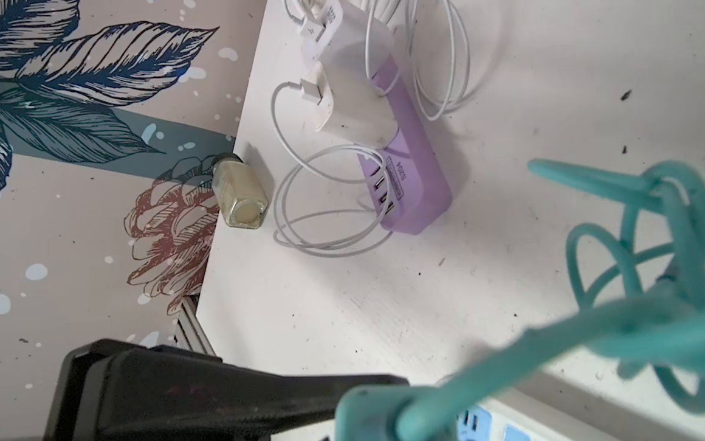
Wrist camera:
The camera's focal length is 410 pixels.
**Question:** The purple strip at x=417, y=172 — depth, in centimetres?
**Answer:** 28 centimetres

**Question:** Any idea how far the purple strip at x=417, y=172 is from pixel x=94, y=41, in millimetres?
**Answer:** 503 millimetres

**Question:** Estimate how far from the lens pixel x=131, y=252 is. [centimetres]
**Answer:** 68 centimetres

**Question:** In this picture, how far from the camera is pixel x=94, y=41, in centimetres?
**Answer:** 57 centimetres

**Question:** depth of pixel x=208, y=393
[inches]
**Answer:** 5 inches

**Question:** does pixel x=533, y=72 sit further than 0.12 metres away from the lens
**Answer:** yep

